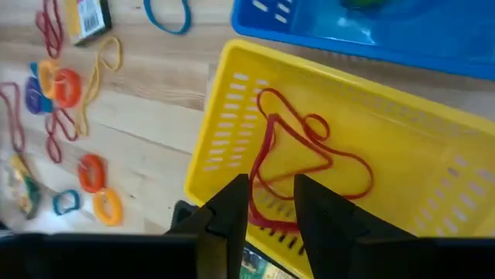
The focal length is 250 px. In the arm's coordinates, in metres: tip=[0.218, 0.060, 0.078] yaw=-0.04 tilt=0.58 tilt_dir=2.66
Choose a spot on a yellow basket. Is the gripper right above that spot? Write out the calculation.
Yellow basket: pixel (423, 142)
Going straight down, the gripper lands at: (324, 153)
Offset right in the image ≈ 0.060 m
Offset up in the image ≈ 0.011 m
Image right, in the arm's axes = (cos(yaw), sin(yaw)) = (cos(-0.04), sin(-0.04)) = (0.999, -0.040)
Image up, in the arm's axes = (-sin(yaw), cos(yaw)) = (0.040, 0.999)
Move = offset right * image right + offset up * image up = 0.060 * (0.999, -0.040) + 0.011 * (0.040, 0.999) = (0.060, 0.009) m
Target = tip + move = (0.218, 0.060) + (0.060, 0.009) = (0.278, 0.069) m
Length of the move = sqrt(0.060^2 + 0.009^2) = 0.061 m
Lined up (within 0.02 m)? 0.061 >= 0.02, so no
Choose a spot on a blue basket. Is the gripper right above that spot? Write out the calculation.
Blue basket: pixel (431, 34)
Going straight down, the gripper lands at: (324, 153)
Offset right in the image ≈ 0.060 m
Offset up in the image ≈ 0.076 m
Image right, in the arm's axes = (cos(yaw), sin(yaw)) = (cos(-0.04), sin(-0.04)) = (0.999, -0.040)
Image up, in the arm's axes = (-sin(yaw), cos(yaw)) = (0.040, 0.999)
Move = offset right * image right + offset up * image up = 0.060 * (0.999, -0.040) + 0.076 * (0.040, 0.999) = (0.063, 0.074) m
Target = tip + move = (0.218, 0.060) + (0.063, 0.074) = (0.281, 0.134) m
Length of the move = sqrt(0.063^2 + 0.074^2) = 0.097 m
Lined up (within 0.02 m)? 0.097 >= 0.02, so no
